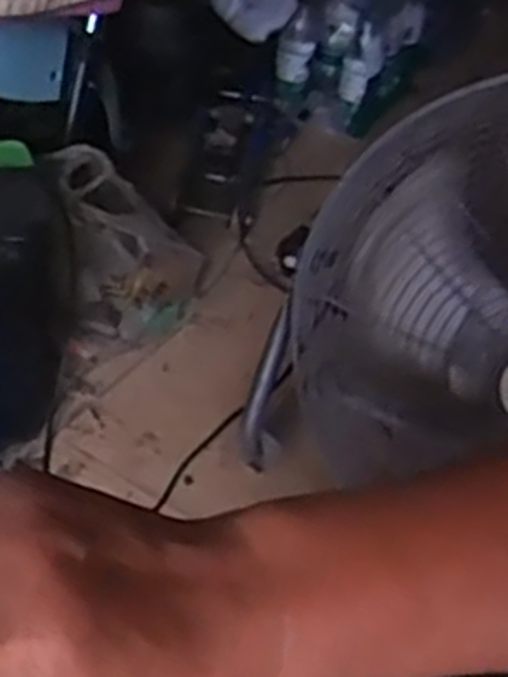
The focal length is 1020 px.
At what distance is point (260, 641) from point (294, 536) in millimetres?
39

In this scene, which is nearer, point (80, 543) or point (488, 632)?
point (80, 543)

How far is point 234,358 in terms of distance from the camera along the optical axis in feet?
4.507

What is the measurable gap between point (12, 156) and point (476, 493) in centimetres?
81.6

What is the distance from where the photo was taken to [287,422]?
1.144 m

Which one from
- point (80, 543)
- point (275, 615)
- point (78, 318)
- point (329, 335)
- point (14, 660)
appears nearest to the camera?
point (14, 660)

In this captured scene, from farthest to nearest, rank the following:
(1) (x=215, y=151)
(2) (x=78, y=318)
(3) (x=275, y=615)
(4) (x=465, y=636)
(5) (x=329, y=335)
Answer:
(1) (x=215, y=151)
(2) (x=78, y=318)
(5) (x=329, y=335)
(4) (x=465, y=636)
(3) (x=275, y=615)

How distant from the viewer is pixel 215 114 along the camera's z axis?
1.588m

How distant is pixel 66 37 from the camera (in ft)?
3.768

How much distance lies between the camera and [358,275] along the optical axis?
997 mm

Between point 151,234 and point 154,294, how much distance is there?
0.085 meters

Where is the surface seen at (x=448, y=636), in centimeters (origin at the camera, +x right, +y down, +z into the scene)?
(6.4, 10.0, 36.0)

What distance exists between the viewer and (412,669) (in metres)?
0.359

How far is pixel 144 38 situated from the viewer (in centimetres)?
139.3

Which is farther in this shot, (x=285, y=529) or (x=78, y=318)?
(x=78, y=318)

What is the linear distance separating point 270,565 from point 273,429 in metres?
0.800

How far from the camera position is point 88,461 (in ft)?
3.833

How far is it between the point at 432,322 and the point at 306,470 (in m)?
0.321

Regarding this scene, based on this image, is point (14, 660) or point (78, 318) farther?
point (78, 318)

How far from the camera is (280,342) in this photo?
108.0 cm

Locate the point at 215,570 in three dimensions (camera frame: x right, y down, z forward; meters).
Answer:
(-0.013, 0.072, 0.325)

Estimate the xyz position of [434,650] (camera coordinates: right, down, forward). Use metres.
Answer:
(0.059, 0.104, 0.360)

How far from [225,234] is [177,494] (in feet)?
1.726
